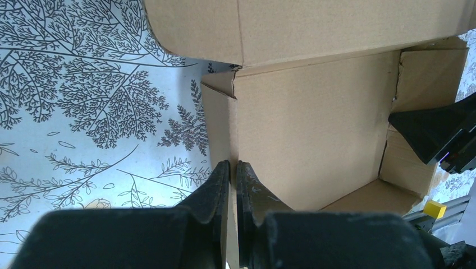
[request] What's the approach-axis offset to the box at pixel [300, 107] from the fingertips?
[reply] 0.085 m
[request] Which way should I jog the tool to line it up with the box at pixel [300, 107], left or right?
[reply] right
